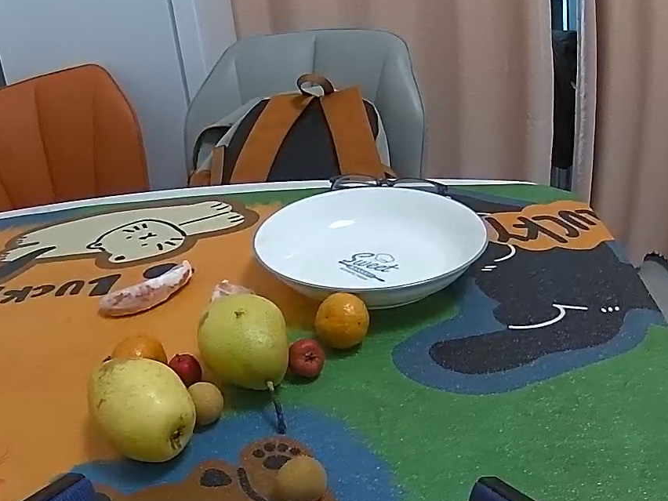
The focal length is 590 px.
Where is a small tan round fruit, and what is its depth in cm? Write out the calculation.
Location: (299, 481)
Opposite edges: (276, 476), (326, 487)
Size in the image = sqrt((326 - 276)^2 + (487 - 476)^2) = 51 px
Actual size ≈ 2.8 cm
Depth = focal length * actual size / size in the image = 590 * 2.8 / 51 = 32.4 cm
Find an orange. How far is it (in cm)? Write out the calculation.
Location: (342, 318)
Opposite edges: (341, 292), (341, 348)
Size in the image = 348 - 292 = 56 px
Actual size ≈ 4.0 cm
Depth = focal length * actual size / size in the image = 590 * 4.0 / 56 = 42.1 cm
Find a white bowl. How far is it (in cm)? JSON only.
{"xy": [381, 244], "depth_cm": 54.8}
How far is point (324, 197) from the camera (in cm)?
57.7
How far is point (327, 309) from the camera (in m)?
0.418
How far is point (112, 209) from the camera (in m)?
0.750
